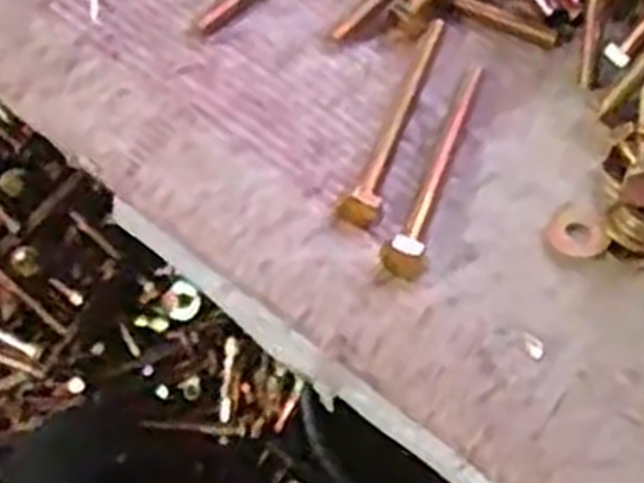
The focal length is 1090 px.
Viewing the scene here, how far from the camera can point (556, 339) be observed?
389 mm

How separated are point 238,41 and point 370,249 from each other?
11.2 cm

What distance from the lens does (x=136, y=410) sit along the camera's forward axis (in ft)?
2.632

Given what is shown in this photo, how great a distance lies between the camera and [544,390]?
1.236 ft

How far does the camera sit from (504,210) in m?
0.423

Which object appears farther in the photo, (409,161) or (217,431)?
(217,431)

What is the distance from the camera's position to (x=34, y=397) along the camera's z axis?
0.797 meters

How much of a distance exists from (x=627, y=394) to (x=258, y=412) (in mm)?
451

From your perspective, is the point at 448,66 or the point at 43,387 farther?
the point at 43,387

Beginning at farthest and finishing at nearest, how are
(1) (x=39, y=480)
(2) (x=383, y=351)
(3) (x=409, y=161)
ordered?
(1) (x=39, y=480), (3) (x=409, y=161), (2) (x=383, y=351)

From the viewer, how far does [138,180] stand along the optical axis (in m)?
0.435

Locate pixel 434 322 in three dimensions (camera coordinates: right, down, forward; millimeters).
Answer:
(41, 29, 390)

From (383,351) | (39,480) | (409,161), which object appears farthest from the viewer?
(39,480)

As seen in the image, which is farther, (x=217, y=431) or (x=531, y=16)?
(x=217, y=431)

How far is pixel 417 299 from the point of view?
0.394 m

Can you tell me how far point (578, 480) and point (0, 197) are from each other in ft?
1.954

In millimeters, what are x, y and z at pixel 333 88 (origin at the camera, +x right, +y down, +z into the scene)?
(5, -63, 446)

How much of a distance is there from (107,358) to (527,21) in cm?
45.7

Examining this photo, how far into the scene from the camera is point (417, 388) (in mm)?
385

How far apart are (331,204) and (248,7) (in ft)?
0.340

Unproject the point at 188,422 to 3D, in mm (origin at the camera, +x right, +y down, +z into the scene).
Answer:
(-95, 131, 799)

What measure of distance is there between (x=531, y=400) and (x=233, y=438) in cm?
44.7

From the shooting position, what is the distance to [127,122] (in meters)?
0.436
